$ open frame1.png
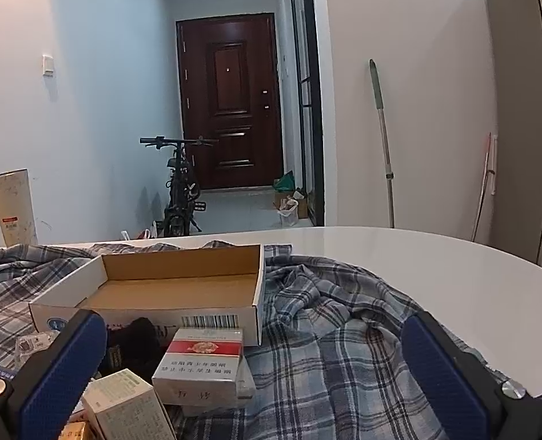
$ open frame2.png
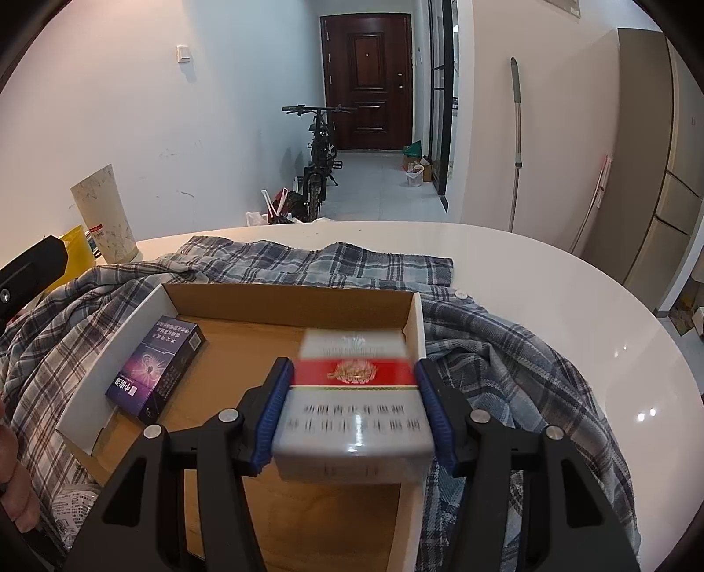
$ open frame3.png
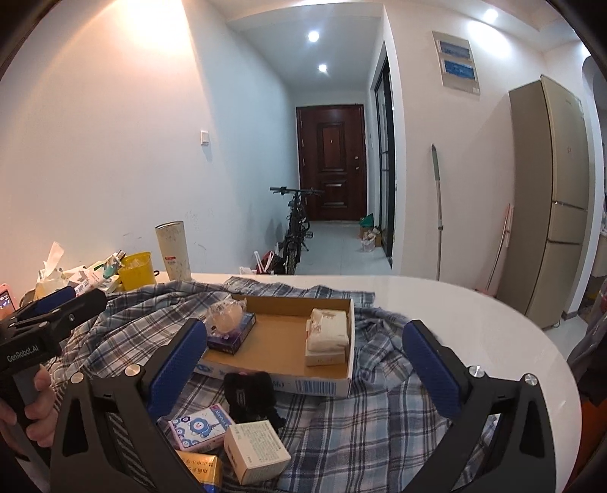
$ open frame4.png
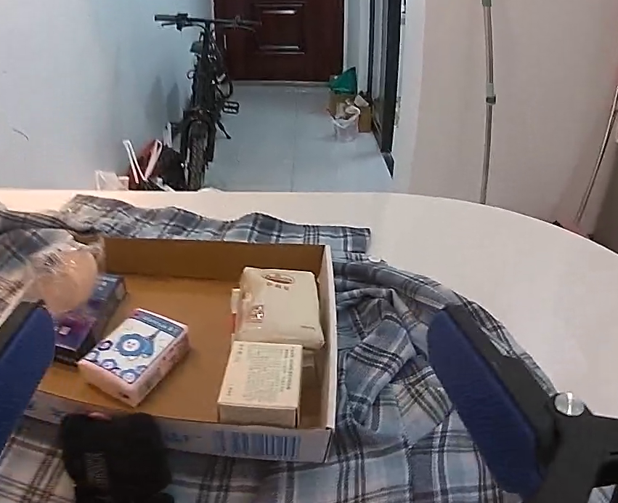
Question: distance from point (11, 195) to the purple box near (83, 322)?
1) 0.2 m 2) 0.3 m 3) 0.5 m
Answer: 2

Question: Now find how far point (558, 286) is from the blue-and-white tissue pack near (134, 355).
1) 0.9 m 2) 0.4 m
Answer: 2

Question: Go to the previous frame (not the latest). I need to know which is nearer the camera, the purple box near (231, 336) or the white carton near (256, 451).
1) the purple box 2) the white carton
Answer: 2

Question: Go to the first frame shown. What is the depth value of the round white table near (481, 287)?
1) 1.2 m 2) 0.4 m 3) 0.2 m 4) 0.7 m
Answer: 2

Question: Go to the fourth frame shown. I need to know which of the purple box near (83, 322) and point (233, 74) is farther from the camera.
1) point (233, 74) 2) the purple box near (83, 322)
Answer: 1

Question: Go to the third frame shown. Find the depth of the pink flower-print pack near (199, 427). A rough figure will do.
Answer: 0.2 m

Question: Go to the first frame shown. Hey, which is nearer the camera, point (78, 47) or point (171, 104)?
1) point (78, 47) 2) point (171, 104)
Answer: 1

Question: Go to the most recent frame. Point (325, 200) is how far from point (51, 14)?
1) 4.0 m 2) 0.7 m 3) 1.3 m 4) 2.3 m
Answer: 3

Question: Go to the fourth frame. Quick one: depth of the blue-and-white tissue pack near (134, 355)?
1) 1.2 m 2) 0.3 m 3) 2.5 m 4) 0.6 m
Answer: 2

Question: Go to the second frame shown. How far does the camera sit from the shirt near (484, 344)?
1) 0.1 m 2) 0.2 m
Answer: 2

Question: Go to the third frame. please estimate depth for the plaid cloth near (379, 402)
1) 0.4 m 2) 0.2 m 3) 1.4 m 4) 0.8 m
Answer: 2

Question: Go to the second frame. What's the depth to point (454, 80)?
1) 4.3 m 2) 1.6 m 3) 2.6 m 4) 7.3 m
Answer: 2

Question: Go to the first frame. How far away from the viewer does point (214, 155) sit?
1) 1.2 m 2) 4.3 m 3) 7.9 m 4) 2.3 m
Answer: 2

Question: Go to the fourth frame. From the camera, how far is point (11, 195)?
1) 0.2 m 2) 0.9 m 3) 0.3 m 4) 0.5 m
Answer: 4

